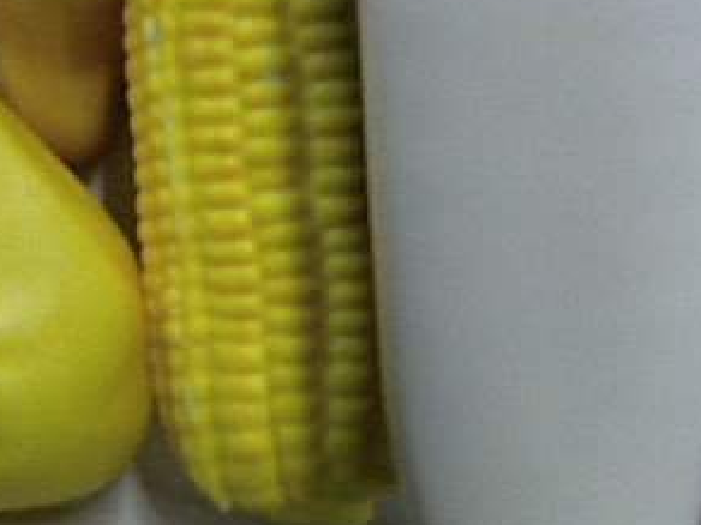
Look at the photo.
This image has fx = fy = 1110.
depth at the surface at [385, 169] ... 11.6 centimetres
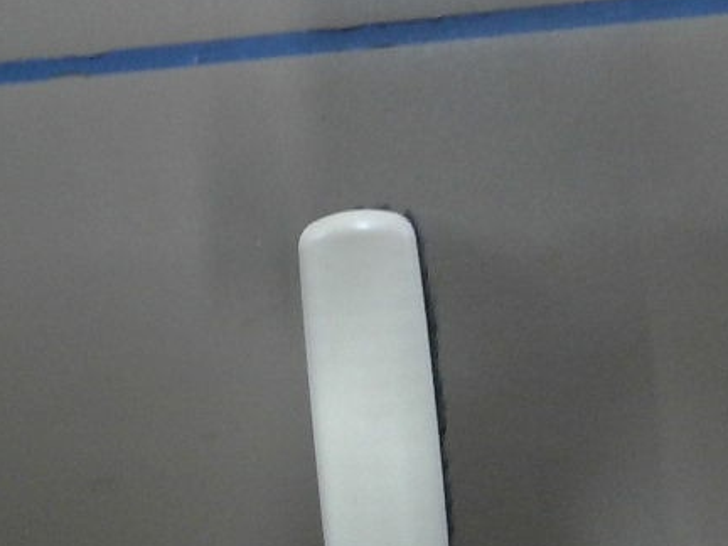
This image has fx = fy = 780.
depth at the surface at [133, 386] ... 32.0 centimetres
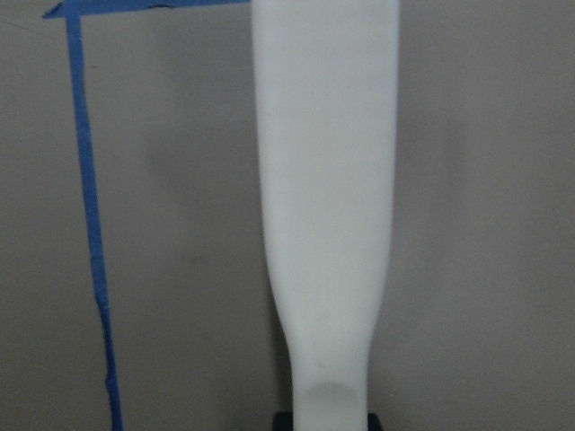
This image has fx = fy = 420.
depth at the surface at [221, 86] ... 27.2 centimetres
